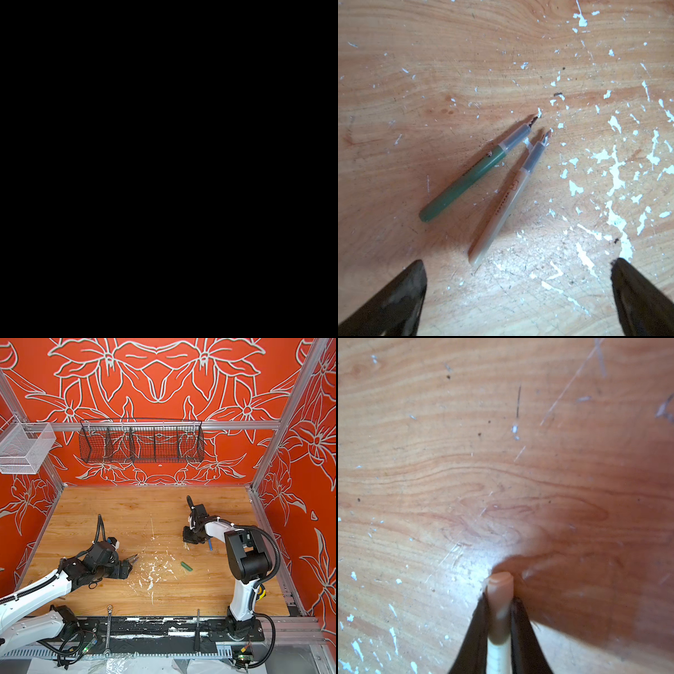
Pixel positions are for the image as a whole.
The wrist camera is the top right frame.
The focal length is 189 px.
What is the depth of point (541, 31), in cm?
18.6
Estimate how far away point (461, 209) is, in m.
0.16
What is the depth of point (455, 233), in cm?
15.4
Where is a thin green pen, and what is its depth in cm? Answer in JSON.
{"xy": [467, 180], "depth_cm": 15.1}
